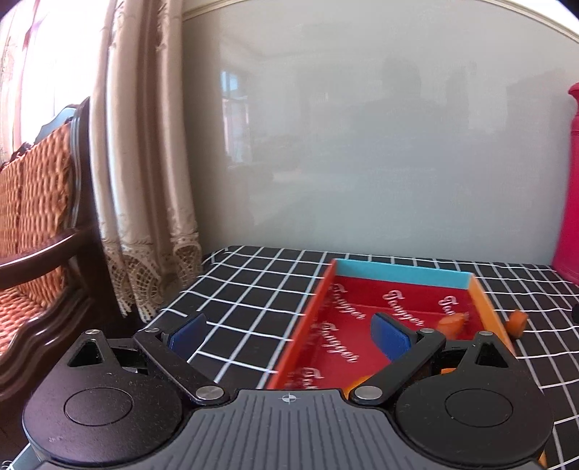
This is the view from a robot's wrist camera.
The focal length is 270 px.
greater camera distance (the spot at pixel 289,120, the orange fruit @ 451,321)	the spot at pixel 289,120
measured distance the orange fruit @ 451,321 to the shallow red box @ 402,274	7.8 cm
the shallow red box @ 402,274 observed depth	28.6 cm
the curtain @ 145,162 distance to camera	45.4 cm
